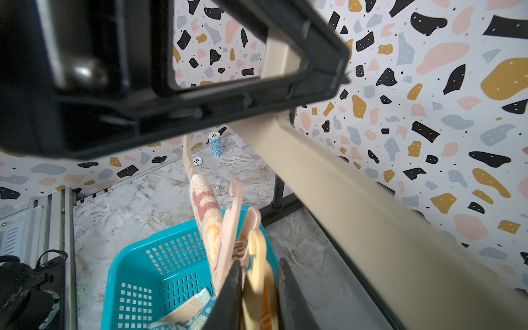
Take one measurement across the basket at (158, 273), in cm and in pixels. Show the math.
True span ≈ 14.3 cm
Edge pixels: (134, 243), (166, 313)
Apparent span = √((166 − 134)² + (313 − 243)²) = 77 px
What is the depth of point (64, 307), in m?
0.349
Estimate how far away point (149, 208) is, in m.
0.502
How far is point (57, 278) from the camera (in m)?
0.375
